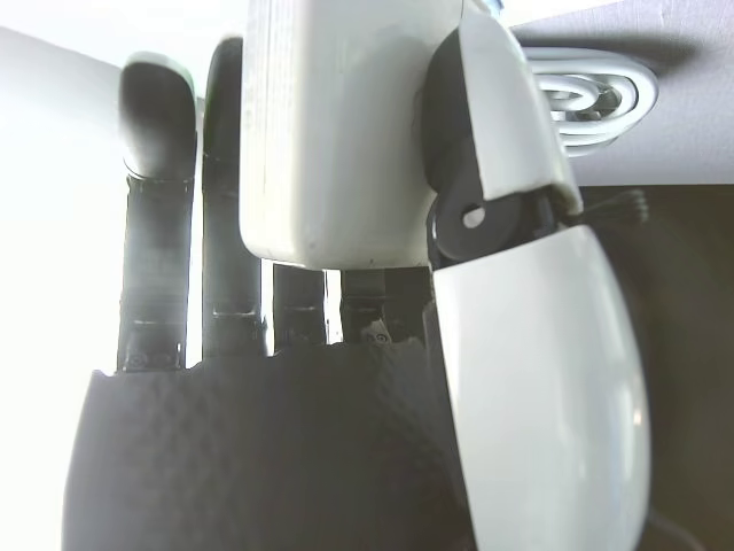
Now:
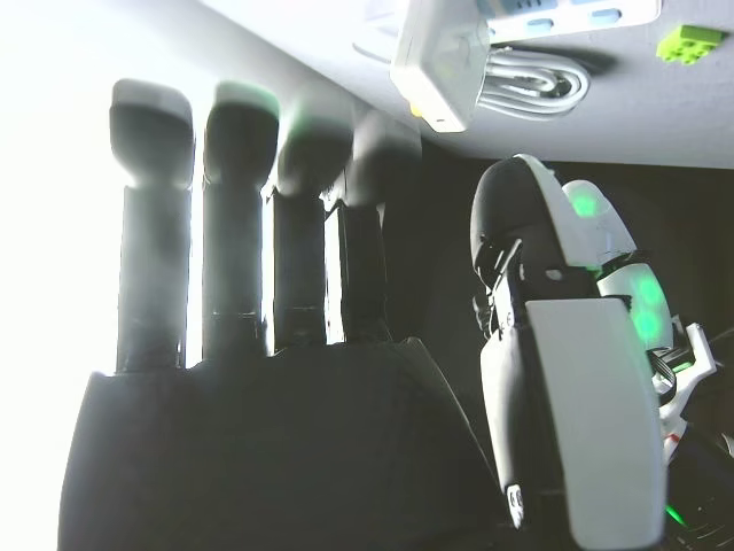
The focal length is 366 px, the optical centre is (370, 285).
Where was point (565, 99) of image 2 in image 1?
[611, 121]
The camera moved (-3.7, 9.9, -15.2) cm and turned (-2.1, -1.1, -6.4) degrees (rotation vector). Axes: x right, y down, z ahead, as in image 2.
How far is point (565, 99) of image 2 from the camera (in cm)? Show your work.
Match in image 1: (611, 121)
Lens distortion: too large to triangulate
Estimated depth ≈ 36.0 cm
